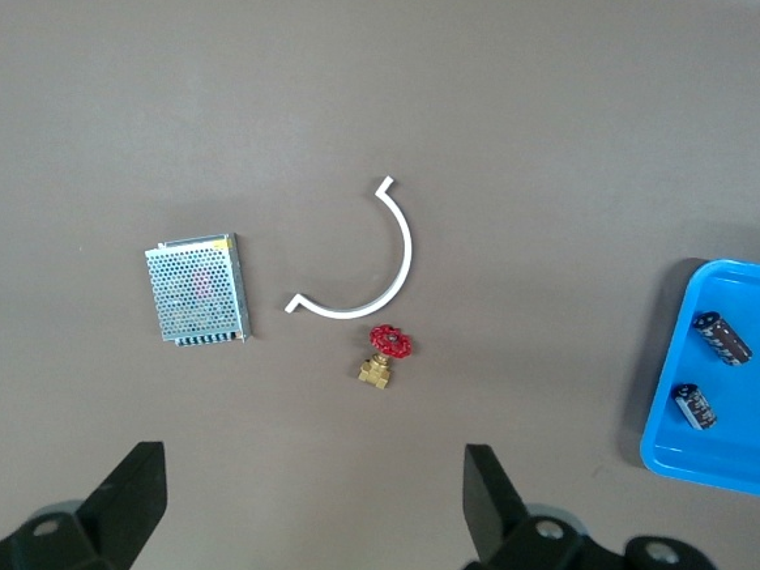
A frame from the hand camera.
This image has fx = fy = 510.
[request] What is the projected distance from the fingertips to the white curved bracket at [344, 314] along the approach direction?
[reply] 43.6 cm
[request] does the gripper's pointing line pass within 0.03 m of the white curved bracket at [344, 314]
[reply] yes
